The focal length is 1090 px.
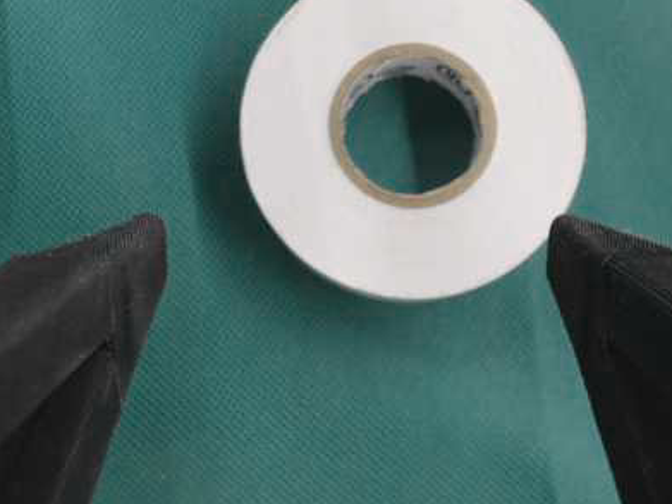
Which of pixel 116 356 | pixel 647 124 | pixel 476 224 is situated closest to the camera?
pixel 116 356

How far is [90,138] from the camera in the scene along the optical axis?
9.95 inches

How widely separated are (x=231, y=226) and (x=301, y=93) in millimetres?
36

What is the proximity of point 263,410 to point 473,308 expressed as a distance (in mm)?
53

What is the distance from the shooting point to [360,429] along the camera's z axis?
0.25 meters

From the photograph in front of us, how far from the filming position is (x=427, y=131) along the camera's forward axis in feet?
0.84

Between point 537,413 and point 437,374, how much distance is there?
0.079ft

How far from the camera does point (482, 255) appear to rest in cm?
23.5

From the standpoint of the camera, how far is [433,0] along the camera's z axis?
0.24 meters

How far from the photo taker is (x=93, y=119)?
9.96 inches

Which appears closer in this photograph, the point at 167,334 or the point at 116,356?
the point at 116,356

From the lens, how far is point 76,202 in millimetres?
251

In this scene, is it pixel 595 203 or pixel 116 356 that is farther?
pixel 595 203

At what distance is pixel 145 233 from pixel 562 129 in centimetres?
11.5

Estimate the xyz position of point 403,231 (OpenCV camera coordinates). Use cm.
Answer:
(1.4, -0.4, 23.5)

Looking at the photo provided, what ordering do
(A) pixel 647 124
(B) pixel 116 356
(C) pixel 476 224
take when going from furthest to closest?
(A) pixel 647 124
(C) pixel 476 224
(B) pixel 116 356

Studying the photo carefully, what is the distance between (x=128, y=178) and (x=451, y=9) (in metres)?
0.08

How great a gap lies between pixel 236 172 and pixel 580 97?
0.08 metres

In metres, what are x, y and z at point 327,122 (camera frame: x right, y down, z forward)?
(-0.002, -0.028, 0.237)

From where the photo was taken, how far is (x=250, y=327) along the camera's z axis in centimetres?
24.9

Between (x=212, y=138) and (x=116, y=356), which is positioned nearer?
(x=116, y=356)

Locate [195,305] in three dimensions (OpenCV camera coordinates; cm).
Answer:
(-3.2, 1.2, 24.9)

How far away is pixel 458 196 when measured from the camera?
236mm
